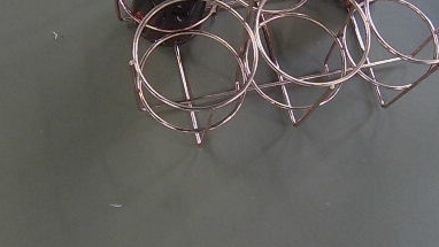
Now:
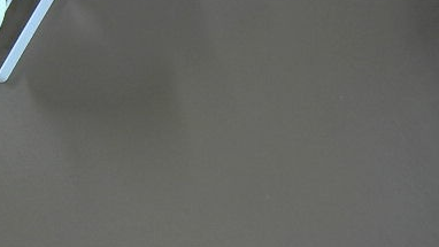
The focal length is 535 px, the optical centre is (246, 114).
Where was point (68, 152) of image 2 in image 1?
out of view
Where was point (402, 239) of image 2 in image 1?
out of view
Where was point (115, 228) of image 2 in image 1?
out of view
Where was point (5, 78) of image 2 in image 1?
out of view
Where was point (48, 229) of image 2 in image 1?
out of view
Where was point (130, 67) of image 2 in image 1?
out of view
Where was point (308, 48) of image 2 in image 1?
out of view
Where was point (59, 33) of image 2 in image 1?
out of view
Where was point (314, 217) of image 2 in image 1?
out of view
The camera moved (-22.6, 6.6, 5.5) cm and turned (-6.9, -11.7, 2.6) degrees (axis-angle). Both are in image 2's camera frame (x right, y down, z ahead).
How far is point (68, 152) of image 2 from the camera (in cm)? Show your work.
Match in image 1: out of view, so can't triangulate
Estimated depth ≈ 41.9 cm
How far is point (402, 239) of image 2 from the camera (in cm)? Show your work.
Match in image 1: out of view, so can't triangulate
Estimated depth ≈ 39.0 cm
